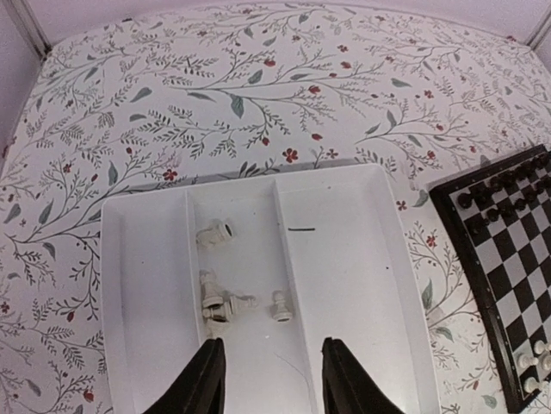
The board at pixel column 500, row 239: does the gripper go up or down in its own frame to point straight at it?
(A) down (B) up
(A) down

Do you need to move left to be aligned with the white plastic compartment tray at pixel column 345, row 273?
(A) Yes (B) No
(B) No

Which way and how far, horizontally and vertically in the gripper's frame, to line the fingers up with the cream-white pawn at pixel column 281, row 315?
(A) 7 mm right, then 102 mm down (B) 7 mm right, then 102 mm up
(A) 7 mm right, then 102 mm down

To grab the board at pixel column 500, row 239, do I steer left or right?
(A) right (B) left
(A) right

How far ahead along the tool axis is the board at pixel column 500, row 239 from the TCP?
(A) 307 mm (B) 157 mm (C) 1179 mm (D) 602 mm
(B) 157 mm

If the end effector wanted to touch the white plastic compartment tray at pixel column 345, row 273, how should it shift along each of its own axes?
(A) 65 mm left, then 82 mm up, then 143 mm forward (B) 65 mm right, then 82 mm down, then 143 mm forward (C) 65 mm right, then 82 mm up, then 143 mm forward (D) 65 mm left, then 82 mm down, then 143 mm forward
(B) 65 mm right, then 82 mm down, then 143 mm forward

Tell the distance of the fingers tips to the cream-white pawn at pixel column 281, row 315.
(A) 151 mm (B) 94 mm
(A) 151 mm

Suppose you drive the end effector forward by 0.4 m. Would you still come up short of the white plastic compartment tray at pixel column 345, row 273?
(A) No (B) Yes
(A) No

